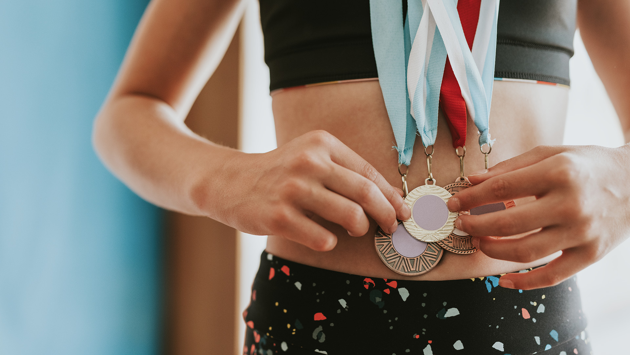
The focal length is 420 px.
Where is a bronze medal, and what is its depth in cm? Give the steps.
Position in the image: (460, 236)
Edge pixels: (454, 252), (472, 184)
Span in the image = sqrt((472 - 454)^2 + (252 - 184)^2) = 70 px
Real span ≈ 5.6 cm
Distance from the camera = focal length * real span / span in the image = 420 * 5.6 / 70 = 33.6 cm
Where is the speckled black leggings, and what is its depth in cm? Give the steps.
Position in the image: (407, 316)
Edge pixels: (248, 308), (586, 323)
Span in the image = sqrt((586 - 248)^2 + (323 - 308)^2) = 338 px
Real span ≈ 26.6 cm
Distance from the camera = focal length * real span / span in the image = 420 * 26.6 / 338 = 33.1 cm
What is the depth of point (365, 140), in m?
0.358
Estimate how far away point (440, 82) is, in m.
0.348
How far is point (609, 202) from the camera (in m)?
0.285
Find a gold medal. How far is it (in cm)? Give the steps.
Position in the image: (428, 208)
Edge pixels: (425, 148), (432, 242)
Span in the image = sqrt((432 - 425)^2 + (242 - 148)^2) = 94 px
Real span ≈ 7.5 cm
Distance from the camera = focal length * real span / span in the image = 420 * 7.5 / 94 = 33.5 cm
